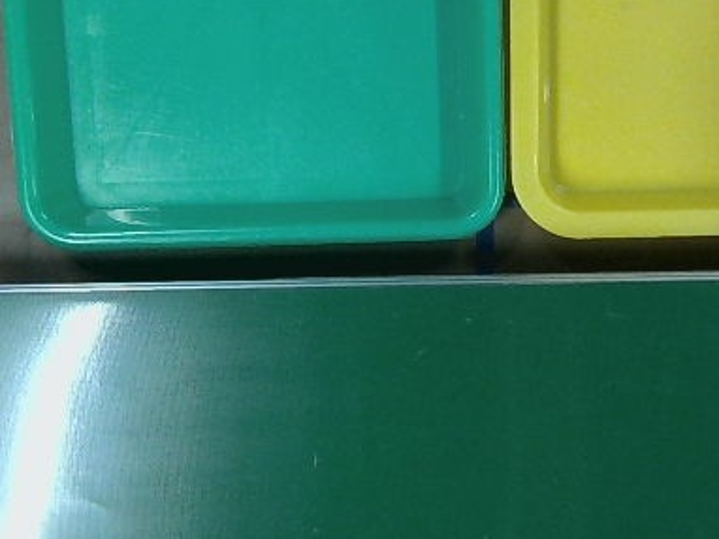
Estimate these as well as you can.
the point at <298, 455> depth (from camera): 0.436 m
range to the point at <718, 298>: 0.411 m
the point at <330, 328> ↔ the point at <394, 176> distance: 0.103 m
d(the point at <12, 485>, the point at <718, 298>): 0.355 m
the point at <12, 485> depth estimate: 0.447 m
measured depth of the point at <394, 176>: 0.481 m
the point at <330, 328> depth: 0.425 m
